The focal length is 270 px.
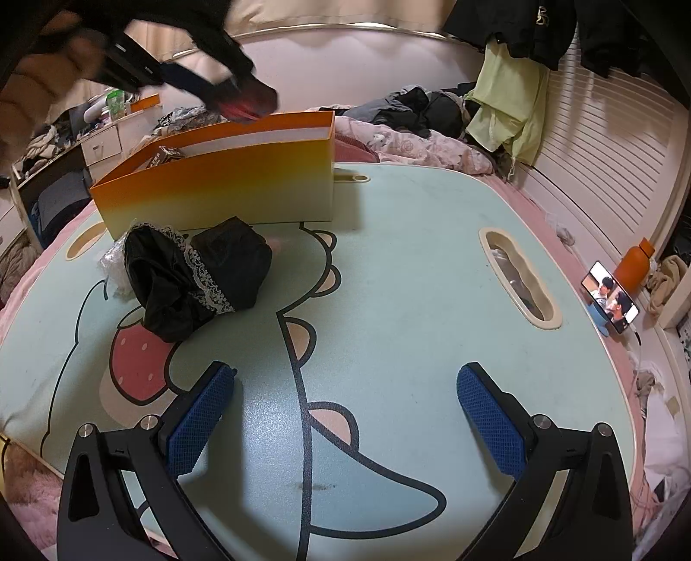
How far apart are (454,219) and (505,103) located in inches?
33.67

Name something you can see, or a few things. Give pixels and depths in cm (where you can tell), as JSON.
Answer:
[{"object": "block", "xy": [253, 104]}, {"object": "black lace-trimmed cloth", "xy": [194, 281]}, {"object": "box", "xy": [216, 190], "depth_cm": 18.0}, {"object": "orange bottle", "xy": [635, 268]}, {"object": "phone", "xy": [609, 302]}, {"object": "mint cartoon-print table", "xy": [432, 259], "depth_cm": 17.7}]

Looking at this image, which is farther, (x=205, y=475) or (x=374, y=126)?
(x=374, y=126)

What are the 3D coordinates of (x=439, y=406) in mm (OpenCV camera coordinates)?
(44, 54, 107)

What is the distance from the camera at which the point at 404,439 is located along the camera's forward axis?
0.319ft

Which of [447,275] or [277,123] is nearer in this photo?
[447,275]

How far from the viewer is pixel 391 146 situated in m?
0.548

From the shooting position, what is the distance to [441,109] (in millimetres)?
864

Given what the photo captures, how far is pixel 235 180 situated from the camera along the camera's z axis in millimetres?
175

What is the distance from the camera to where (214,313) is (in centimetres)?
13.8

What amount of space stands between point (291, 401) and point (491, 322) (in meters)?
0.119

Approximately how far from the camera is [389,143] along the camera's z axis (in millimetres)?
547

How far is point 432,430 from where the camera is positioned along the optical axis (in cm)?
10.0

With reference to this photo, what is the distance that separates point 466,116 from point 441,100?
0.129 m

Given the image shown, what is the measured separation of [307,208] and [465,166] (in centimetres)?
83.5

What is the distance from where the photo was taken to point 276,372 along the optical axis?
4.69 inches

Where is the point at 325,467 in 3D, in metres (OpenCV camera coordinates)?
(-0.007, 0.071, 0.089)

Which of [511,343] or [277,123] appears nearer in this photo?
[511,343]
